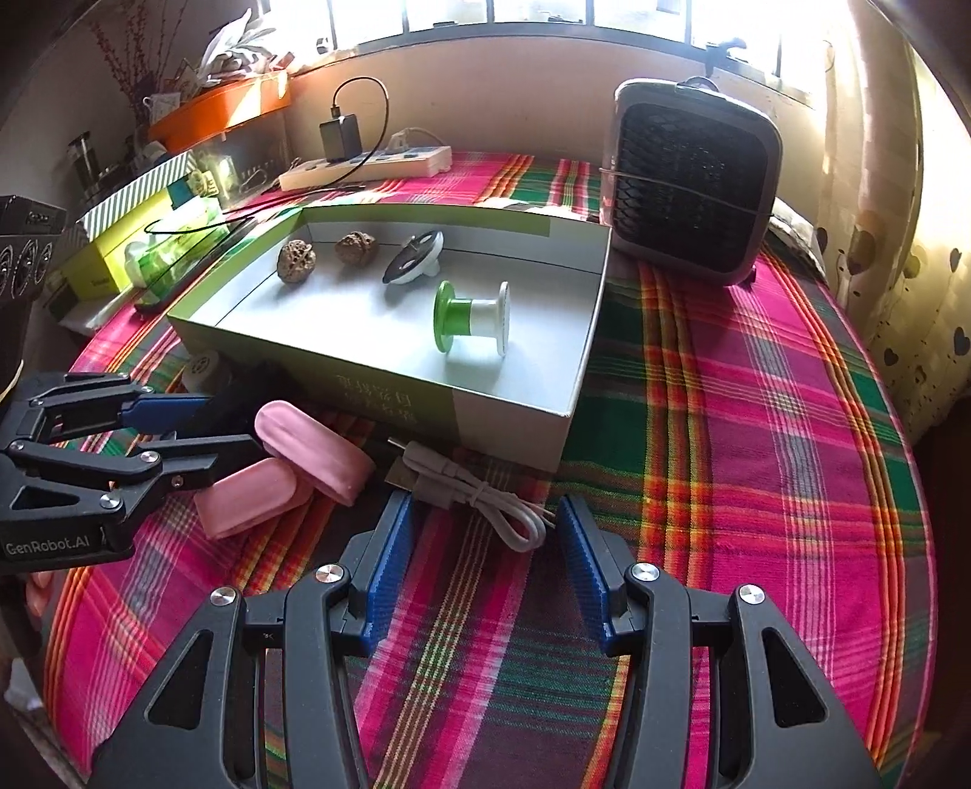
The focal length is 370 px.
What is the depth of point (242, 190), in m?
0.45
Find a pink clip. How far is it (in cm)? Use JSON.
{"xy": [286, 470], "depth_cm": 11.5}
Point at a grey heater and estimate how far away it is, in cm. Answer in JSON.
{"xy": [689, 182], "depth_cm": 16.8}
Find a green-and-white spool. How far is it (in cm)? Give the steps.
Pixel: (470, 318)
Edge pixels: (432, 318), (508, 319)
Size in the image = √((508 - 432)² + (319 - 318)²) = 76 px
True size ≈ 3.2 cm
Distance from the camera = focal length × true size / size in the image = 370 × 3.2 / 76 = 15.6 cm
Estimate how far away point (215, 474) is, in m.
0.11
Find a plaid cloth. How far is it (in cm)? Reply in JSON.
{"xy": [745, 437], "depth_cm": 14.0}
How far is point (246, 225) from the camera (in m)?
0.31
